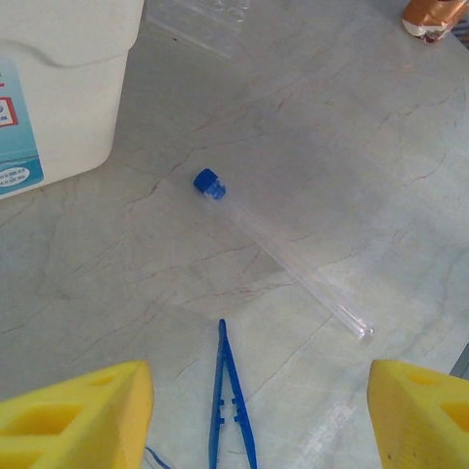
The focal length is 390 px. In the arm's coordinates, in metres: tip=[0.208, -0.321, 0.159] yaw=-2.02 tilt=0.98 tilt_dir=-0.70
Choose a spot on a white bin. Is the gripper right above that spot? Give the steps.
White bin: at (48, 87)
Going straight down, the gripper lands at: (170, 409)
Offset right in the picture ≈ -0.077 m
Offset up in the picture ≈ 0.115 m
Picture right, in the arm's axes = (cos(yaw), sin(yaw)) = (cos(-2.02), sin(-2.02)) = (-0.434, -0.901)
Picture up, in the arm's axes = (-sin(yaw), cos(yaw)) = (0.901, -0.434)
Move = offset right × picture right + offset up × picture up = -0.077 × (-0.434, -0.901) + 0.115 × (0.901, -0.434) = (0.137, 0.019) m
New position = tip + move = (0.208, -0.321) + (0.137, 0.019) = (0.345, -0.302) m
Distance to move = √(0.137² + 0.019²) = 0.138 m
Lined up (within 0.02 m)? 0.138 ≥ 0.02, so no
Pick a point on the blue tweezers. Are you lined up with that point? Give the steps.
Blue tweezers: at (237, 391)
Going straight down, the gripper lands at: (170, 409)
Offset right in the picture ≈ 0.036 m
Offset up in the picture ≈ 0.010 m
Picture right, in the arm's axes = (cos(yaw), sin(yaw)) = (cos(-2.02), sin(-2.02)) = (-0.434, -0.901)
Picture up, in the arm's axes = (-sin(yaw), cos(yaw)) = (0.901, -0.434)
Move = offset right × picture right + offset up × picture up = 0.036 × (-0.434, -0.901) + 0.010 × (0.901, -0.434) = (-0.007, -0.037) m
New position = tip + move = (0.208, -0.321) + (-0.007, -0.037) = (0.201, -0.358) m
Distance to move = √((-0.007)² + (-0.037)²) = 0.038 m
Lined up (within 0.02 m)? 0.038 ≥ 0.02, so no
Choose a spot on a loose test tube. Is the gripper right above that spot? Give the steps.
Loose test tube: at (282, 259)
Going straight down, the gripper lands at: (170, 409)
Offset right in the picture ≈ 0.068 m
Offset up in the picture ≈ 0.097 m
Picture right, in the arm's axes = (cos(yaw), sin(yaw)) = (cos(-2.02), sin(-2.02)) = (-0.434, -0.901)
Picture up, in the arm's axes = (-sin(yaw), cos(yaw)) = (0.901, -0.434)
Move = offset right × picture right + offset up × picture up = 0.068 × (-0.434, -0.901) + 0.097 × (0.901, -0.434) = (0.058, -0.103) m
New position = tip + move = (0.208, -0.321) + (0.058, -0.103) = (0.266, -0.424) m
Distance to move = √(0.058² + (-0.103)²) = 0.118 m
Lined up (within 0.02 m)? 0.118 ≥ 0.02, so no
